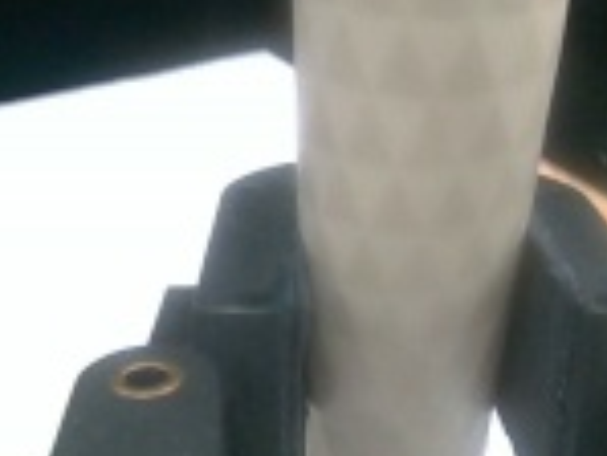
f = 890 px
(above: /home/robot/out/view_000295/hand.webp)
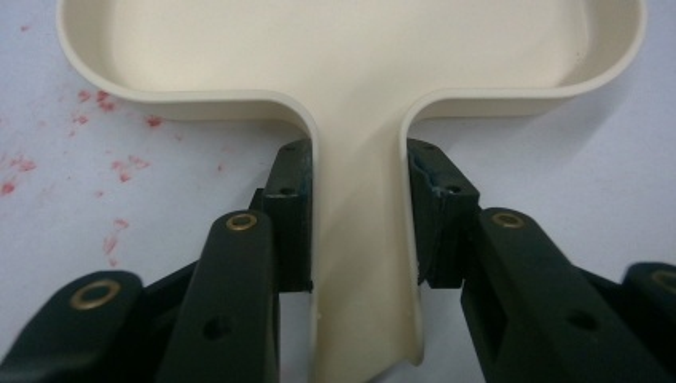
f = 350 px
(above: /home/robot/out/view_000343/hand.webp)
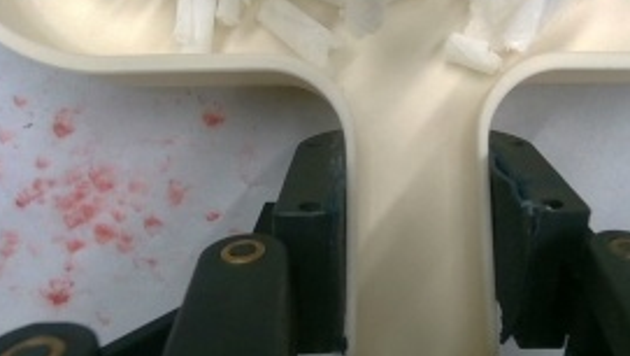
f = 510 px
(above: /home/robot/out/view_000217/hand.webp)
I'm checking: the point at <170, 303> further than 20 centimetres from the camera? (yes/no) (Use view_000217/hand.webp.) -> No
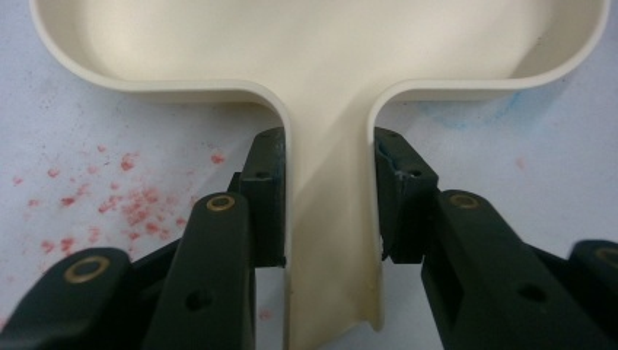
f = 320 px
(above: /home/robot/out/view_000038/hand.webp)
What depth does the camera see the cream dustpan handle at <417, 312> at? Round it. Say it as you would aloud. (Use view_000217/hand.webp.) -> Nine centimetres
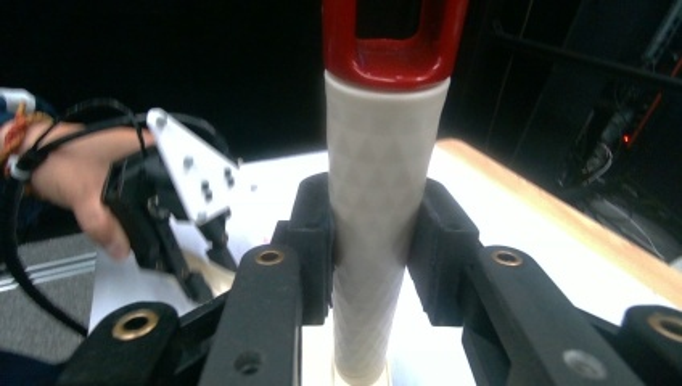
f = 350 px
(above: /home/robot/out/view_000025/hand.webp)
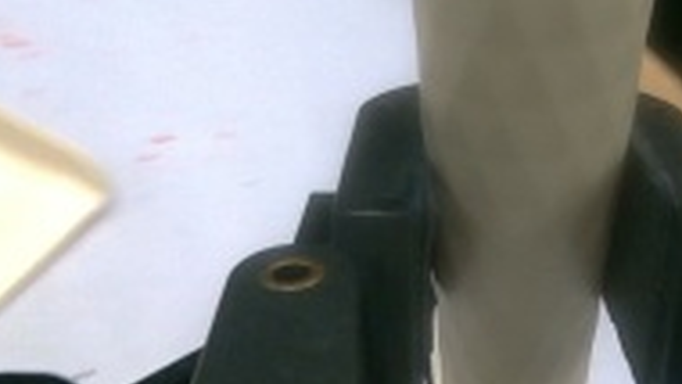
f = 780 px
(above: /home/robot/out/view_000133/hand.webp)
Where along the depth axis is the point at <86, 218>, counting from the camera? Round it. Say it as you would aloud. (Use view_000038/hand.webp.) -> Eleven centimetres
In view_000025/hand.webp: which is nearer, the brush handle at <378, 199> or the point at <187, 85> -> The brush handle at <378, 199>
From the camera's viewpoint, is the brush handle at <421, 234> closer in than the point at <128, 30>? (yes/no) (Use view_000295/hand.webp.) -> Yes
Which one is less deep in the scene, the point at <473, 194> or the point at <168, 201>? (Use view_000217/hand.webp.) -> The point at <473, 194>
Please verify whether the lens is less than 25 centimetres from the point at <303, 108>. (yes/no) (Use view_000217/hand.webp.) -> Yes
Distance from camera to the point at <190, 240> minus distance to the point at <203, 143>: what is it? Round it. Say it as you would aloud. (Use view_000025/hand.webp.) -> Fifteen centimetres
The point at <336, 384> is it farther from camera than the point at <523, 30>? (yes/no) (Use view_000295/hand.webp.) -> Yes
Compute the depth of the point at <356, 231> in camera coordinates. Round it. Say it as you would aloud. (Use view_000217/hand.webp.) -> Nine centimetres
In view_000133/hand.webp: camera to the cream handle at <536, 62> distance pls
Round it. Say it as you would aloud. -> Seven centimetres
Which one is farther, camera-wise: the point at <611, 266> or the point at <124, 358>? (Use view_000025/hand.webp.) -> The point at <611, 266>
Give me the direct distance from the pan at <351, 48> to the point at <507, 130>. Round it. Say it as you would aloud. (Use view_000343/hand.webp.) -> Six centimetres
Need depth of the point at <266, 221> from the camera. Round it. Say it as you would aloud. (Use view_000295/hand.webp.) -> Nine centimetres
